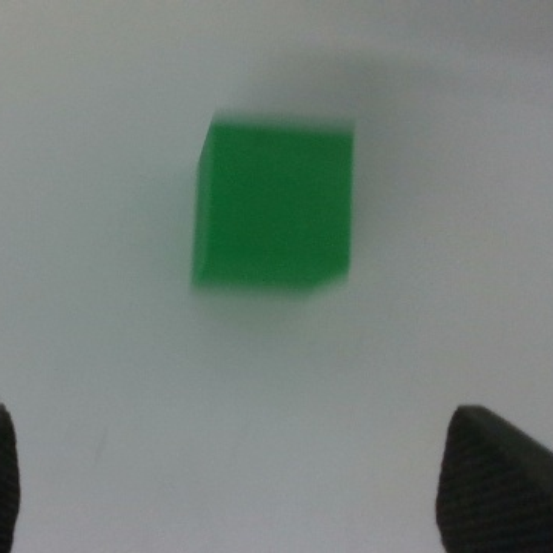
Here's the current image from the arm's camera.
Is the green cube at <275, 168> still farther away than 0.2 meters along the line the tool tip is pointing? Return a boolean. false
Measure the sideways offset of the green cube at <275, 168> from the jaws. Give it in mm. 22 millimeters right
